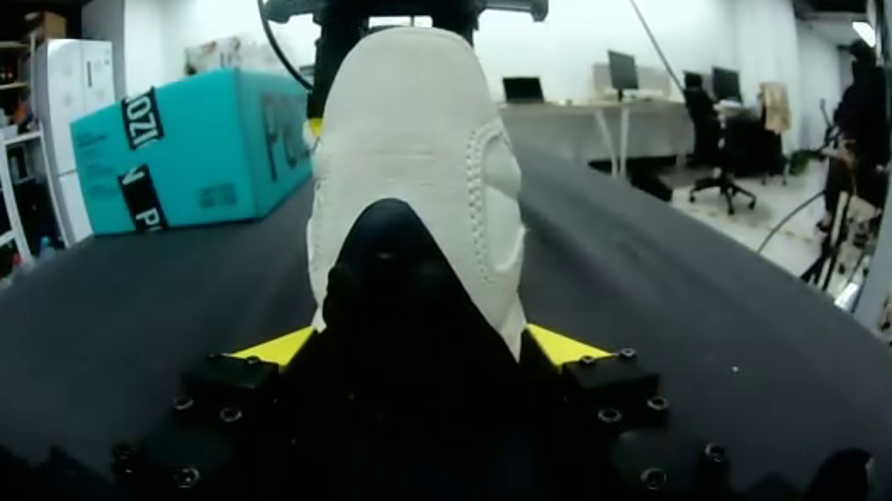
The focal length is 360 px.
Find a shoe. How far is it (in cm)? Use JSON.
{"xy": [415, 135], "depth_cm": 9.1}
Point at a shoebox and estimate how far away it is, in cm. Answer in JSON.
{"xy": [204, 148], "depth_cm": 31.3}
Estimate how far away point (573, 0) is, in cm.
286.7
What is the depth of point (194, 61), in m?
2.907
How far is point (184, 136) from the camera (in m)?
0.307
